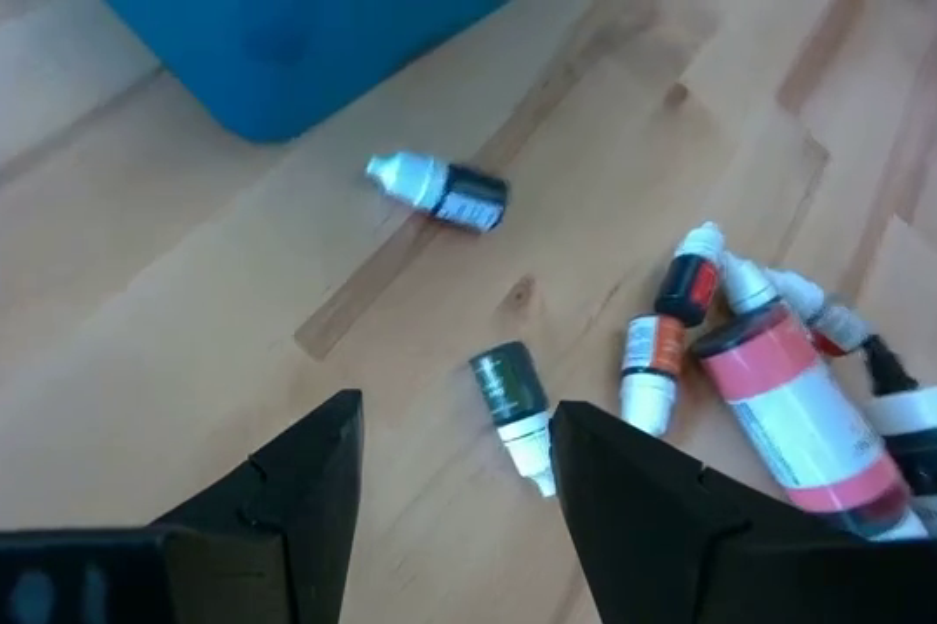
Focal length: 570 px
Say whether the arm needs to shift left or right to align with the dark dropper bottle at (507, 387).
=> I'm going with right.
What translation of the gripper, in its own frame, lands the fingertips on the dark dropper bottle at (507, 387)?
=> You'd move 2.0 cm to the right, 2.4 cm down and 6.0 cm forward.
